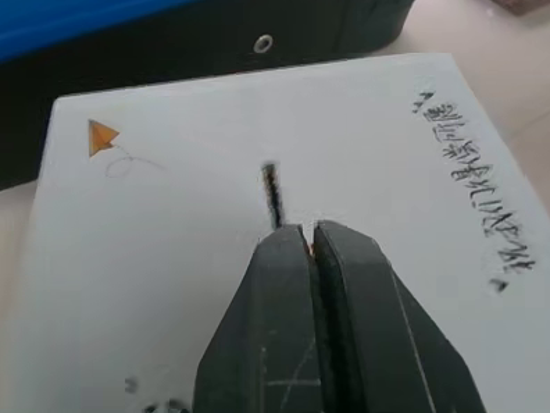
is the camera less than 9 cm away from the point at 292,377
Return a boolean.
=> True
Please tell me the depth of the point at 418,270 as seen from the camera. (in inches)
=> 4.8 in
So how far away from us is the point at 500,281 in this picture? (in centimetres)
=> 12.1 cm
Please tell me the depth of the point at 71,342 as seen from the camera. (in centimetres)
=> 10.4 cm
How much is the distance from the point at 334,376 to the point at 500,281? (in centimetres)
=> 6.9 cm
